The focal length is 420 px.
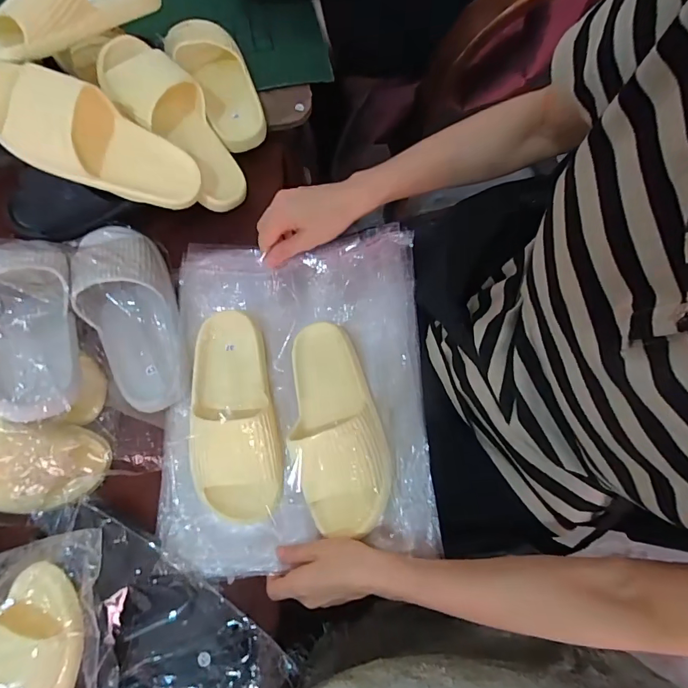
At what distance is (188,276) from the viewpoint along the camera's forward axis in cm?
56.2

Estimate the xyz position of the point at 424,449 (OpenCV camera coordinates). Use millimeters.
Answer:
(91, 120, 475)

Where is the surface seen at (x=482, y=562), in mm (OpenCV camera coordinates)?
(130, 206, 396)

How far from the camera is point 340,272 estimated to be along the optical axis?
0.561m

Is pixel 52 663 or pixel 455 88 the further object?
pixel 455 88

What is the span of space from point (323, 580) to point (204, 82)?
27.53 inches

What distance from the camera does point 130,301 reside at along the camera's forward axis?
0.526 m

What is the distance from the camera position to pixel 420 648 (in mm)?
451

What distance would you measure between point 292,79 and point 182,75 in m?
0.174

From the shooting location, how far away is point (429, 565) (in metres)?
0.400

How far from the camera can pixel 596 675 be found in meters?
0.392

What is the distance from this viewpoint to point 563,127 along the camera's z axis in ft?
1.329

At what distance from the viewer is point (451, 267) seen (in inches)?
18.69

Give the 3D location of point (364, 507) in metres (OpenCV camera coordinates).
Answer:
(0.023, 0.179, 0.462)

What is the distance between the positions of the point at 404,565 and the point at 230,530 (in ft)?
0.680

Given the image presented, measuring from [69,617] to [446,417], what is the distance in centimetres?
40.2

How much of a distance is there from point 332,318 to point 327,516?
0.243 m

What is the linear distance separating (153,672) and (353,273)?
1.618 ft

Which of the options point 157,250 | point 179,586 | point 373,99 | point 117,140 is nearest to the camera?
point 179,586

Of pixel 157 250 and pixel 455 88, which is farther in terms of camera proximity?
pixel 455 88

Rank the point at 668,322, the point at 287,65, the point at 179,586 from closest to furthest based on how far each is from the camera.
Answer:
the point at 668,322 < the point at 179,586 < the point at 287,65

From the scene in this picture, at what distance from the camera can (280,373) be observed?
1.775 feet

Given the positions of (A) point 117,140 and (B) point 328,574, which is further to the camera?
(A) point 117,140
